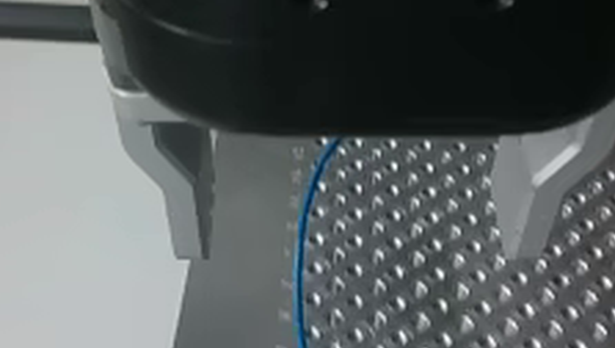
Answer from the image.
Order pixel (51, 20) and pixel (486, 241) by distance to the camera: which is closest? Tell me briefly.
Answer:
The closer one is pixel (486, 241).
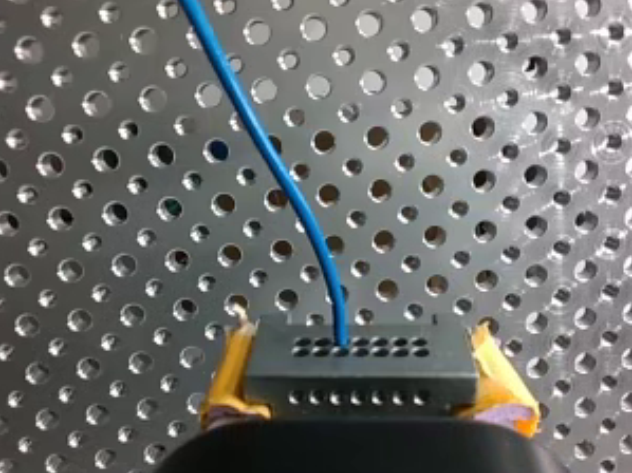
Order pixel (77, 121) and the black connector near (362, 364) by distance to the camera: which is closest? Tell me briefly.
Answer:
The closer one is the black connector near (362, 364).
